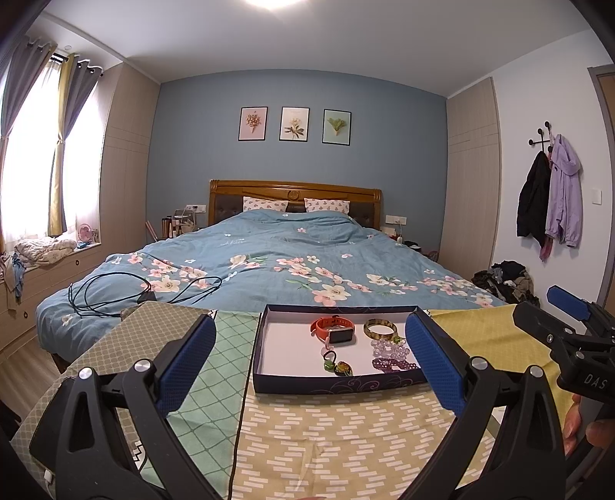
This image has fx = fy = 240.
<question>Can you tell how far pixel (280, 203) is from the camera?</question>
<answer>The camera sees pixel (280, 203) at a depth of 88.4in.</answer>
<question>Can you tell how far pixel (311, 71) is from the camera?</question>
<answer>The camera sees pixel (311, 71) at a depth of 84.6in.</answer>
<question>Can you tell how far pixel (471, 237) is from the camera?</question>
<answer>The camera sees pixel (471, 237) at a depth of 78.0in.</answer>
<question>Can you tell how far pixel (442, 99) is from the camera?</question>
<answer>The camera sees pixel (442, 99) at a depth of 87.1in.</answer>
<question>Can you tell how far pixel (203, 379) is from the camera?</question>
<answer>The camera sees pixel (203, 379) at a depth of 9.6in.</answer>
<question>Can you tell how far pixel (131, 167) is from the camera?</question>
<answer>The camera sees pixel (131, 167) at a depth of 77.7in.</answer>
